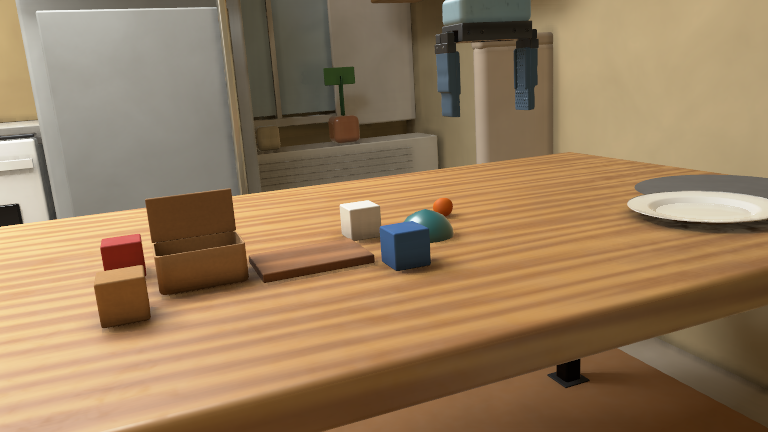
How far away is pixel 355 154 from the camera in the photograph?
353.9cm

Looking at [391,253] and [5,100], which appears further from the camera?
[5,100]

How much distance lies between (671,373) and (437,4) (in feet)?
7.849

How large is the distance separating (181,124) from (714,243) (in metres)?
2.128

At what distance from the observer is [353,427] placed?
185.2 cm

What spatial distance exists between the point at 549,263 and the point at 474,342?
0.956ft

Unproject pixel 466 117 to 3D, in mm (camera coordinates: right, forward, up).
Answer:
(464, 3417, 554)

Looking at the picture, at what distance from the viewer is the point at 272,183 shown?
339.1 cm

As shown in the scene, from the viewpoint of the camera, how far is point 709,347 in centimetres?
211.2

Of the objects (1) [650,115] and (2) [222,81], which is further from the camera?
(2) [222,81]

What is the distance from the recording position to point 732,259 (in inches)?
34.69

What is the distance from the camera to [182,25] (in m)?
2.464

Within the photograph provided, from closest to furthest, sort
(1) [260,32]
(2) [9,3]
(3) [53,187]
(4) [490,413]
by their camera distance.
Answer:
(4) [490,413] < (3) [53,187] < (2) [9,3] < (1) [260,32]

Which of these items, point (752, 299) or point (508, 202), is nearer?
point (752, 299)

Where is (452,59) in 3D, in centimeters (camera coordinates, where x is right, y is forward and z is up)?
(7.8, 69.5, 17.9)

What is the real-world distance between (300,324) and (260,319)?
0.059 m

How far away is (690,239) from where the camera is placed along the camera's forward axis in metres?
0.988

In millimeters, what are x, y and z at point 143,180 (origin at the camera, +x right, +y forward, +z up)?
(-997, 2519, 147)

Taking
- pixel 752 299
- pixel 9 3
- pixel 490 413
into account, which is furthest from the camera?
pixel 9 3

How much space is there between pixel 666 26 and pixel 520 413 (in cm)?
138.8

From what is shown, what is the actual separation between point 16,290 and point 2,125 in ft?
7.195

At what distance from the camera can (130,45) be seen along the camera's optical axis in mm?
2406

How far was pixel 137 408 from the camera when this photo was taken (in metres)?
0.577
